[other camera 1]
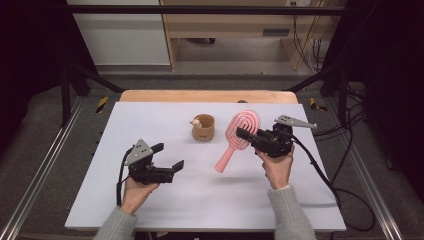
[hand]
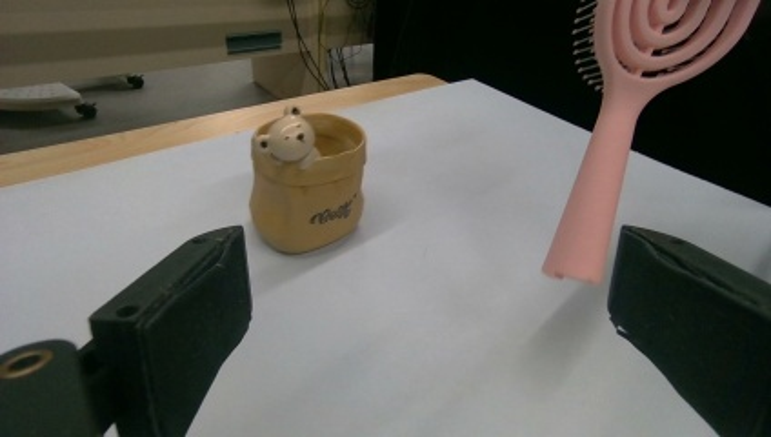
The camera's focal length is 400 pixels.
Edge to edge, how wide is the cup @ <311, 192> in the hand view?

around 2.9 in

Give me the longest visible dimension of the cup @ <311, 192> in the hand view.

around 4.0 in

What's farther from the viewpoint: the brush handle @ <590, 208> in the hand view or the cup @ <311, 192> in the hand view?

the cup

